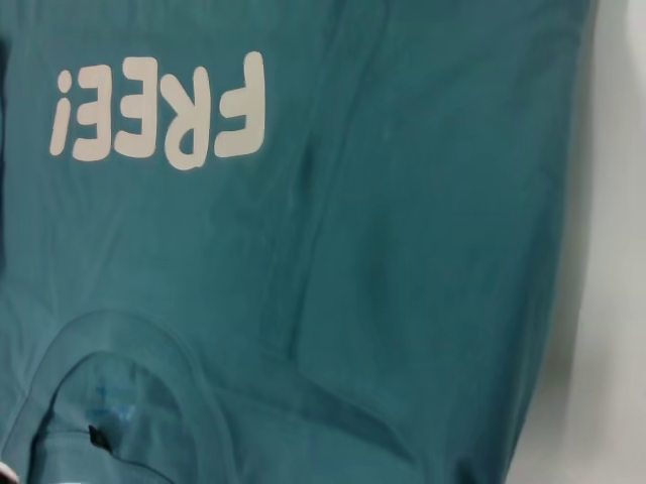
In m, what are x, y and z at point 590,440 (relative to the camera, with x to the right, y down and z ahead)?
(0.087, 0.065, 0.206)

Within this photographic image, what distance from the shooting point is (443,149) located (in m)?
0.23

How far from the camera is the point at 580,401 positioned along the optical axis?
0.21 meters

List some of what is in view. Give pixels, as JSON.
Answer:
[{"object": "small dark label", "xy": [98, 437]}, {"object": "collar", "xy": [111, 374]}]

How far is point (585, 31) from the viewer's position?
210 millimetres

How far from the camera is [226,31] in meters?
0.29

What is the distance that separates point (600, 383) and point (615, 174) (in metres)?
0.07

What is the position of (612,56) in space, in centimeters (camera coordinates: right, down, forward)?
(9.4, -6.3, 20.6)

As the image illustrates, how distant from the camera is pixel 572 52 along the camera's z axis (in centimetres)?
21.1

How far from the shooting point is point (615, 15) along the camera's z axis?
206 mm

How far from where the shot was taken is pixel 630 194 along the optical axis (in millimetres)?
202

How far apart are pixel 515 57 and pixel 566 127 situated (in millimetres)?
31

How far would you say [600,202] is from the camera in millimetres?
207

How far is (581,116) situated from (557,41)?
0.03 meters

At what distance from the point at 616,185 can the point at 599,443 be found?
8.6 centimetres
